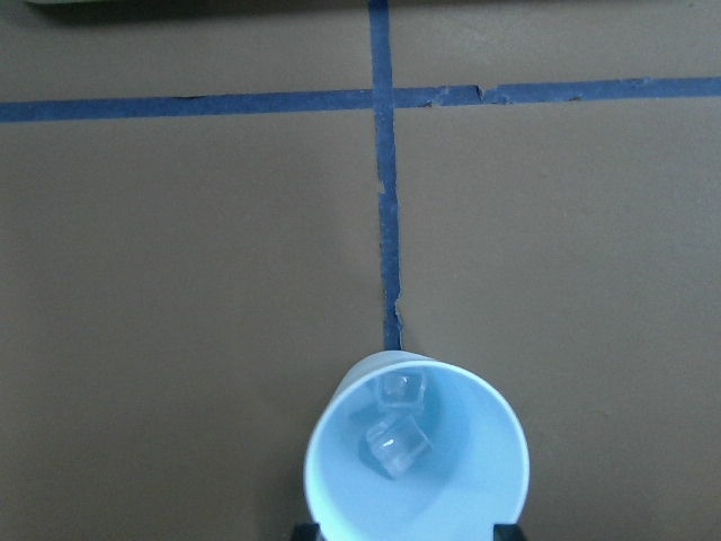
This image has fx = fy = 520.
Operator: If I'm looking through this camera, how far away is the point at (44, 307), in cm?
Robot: 25.4 centimeters
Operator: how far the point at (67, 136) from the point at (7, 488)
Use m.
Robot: 0.175 meters
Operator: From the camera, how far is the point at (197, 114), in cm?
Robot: 25.6 centimeters
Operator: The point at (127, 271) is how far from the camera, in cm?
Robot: 25.5 centimeters
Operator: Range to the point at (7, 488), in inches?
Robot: 10.0 inches
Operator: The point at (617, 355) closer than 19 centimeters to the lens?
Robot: No
